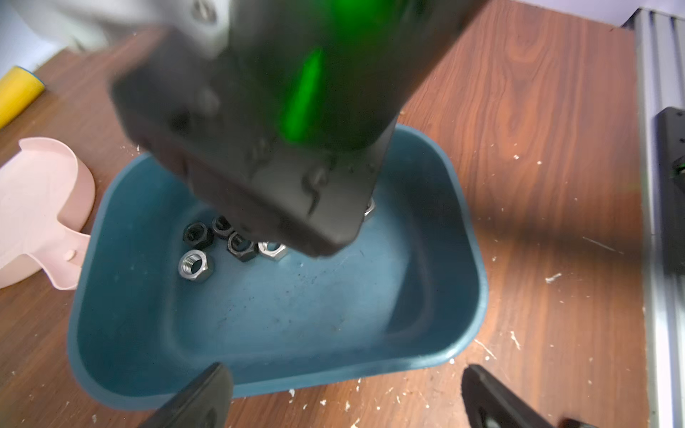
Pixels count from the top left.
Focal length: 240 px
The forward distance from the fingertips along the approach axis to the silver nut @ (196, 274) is 10.2 centimeters.
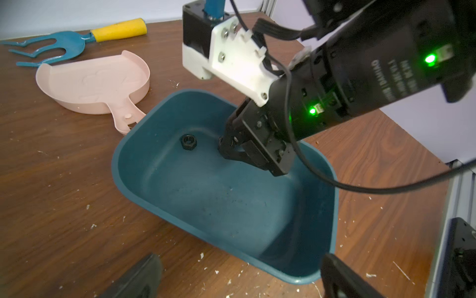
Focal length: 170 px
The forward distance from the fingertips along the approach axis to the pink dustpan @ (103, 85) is 24.0 centimeters.
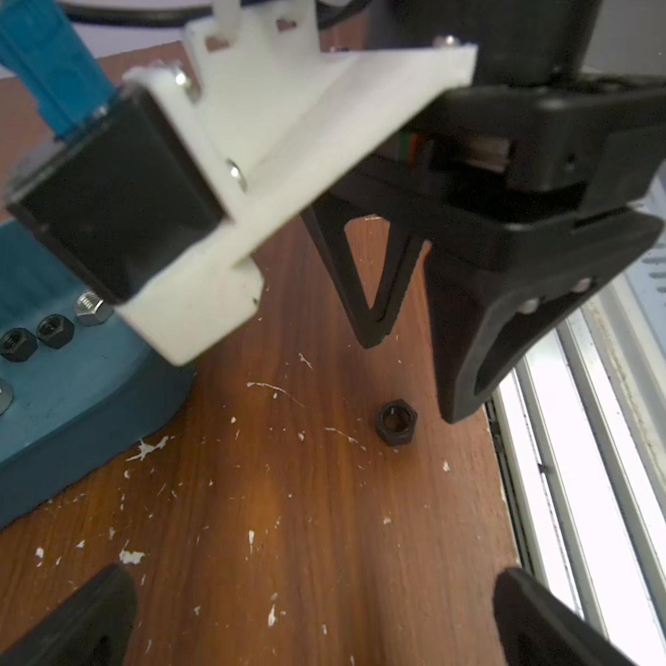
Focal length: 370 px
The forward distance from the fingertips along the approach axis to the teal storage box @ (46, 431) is 7.4 centimeters.
